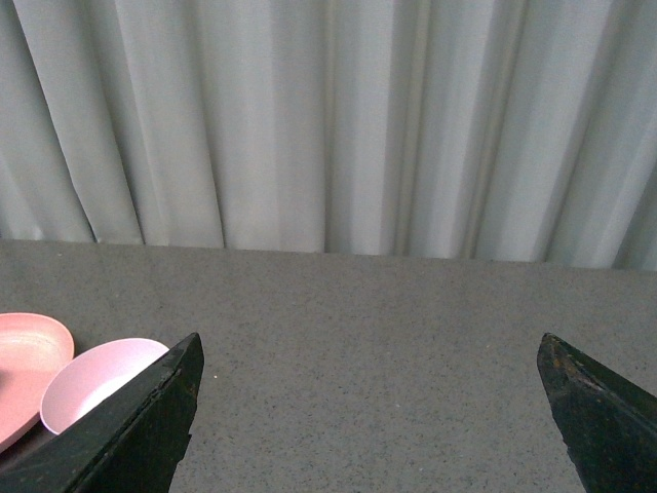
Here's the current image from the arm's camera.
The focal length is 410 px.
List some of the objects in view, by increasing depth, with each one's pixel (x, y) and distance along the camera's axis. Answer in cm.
- pink plate: [91, 377]; 42.7 cm
- pink plate: [34, 348]; 49.5 cm
- gray curtain: [501, 129]; 64.3 cm

